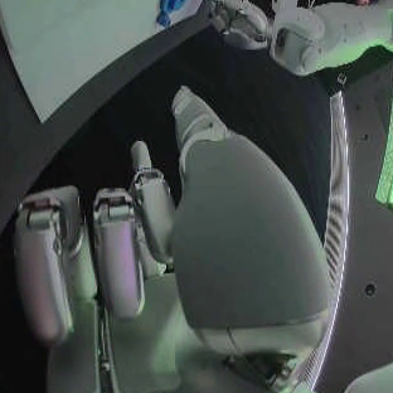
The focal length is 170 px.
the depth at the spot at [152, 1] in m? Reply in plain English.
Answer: 0.174 m or so.
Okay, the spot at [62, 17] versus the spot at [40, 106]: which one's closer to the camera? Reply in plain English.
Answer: The spot at [62, 17] is nearer.
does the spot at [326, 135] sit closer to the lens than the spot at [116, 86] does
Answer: No.
